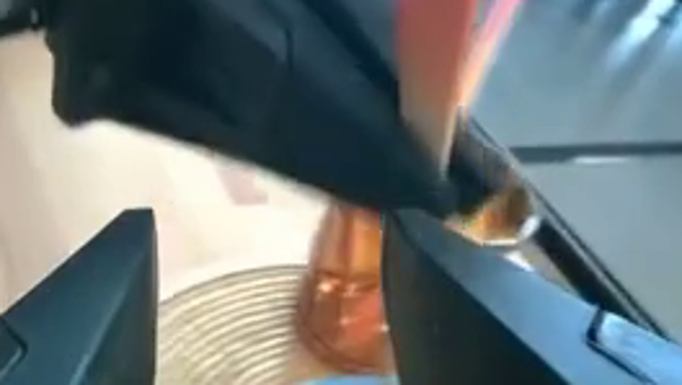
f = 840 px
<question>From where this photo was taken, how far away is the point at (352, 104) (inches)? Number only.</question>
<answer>5.7</answer>
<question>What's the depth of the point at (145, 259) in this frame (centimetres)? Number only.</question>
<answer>8.9</answer>
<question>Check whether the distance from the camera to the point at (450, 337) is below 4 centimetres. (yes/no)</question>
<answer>No</answer>
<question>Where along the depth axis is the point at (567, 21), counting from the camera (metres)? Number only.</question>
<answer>3.301</answer>
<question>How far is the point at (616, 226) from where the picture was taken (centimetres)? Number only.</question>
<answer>231.4</answer>
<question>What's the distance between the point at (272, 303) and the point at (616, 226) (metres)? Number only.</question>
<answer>2.007</answer>
